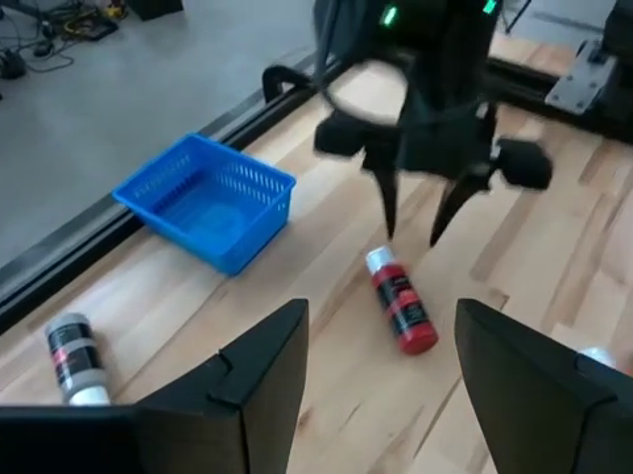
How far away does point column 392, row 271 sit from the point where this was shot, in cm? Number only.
37.5
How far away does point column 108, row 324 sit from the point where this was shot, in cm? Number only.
40.9
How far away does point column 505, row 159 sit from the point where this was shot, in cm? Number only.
31.4
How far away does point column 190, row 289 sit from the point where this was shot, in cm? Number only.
42.4
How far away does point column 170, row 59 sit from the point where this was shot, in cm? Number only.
249.5
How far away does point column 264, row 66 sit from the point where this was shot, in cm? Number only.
234.8
